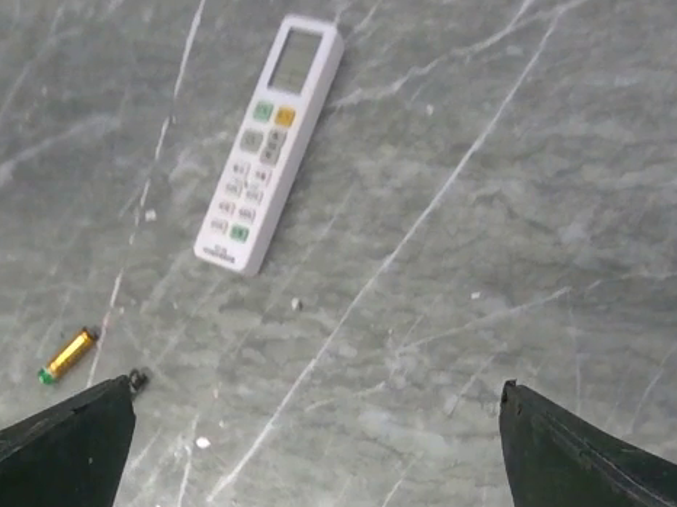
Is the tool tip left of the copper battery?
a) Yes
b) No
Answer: b)
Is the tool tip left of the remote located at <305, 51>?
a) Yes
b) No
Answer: b)
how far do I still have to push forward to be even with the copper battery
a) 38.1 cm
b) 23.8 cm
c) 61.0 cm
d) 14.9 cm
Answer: d)
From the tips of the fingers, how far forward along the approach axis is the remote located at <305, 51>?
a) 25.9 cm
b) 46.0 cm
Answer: a)
